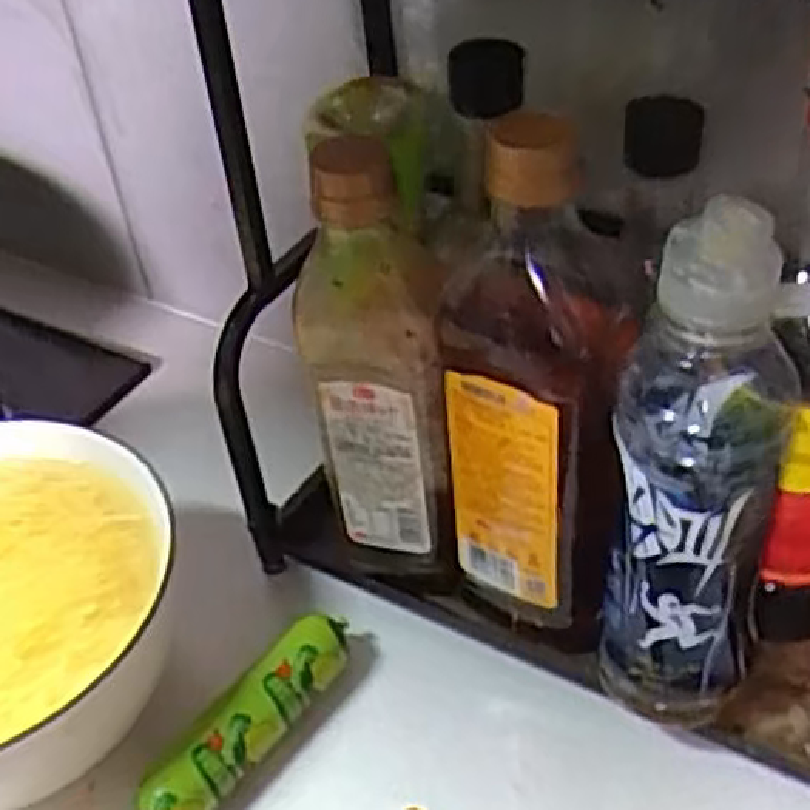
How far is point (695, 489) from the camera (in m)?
0.424
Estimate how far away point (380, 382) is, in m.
0.491
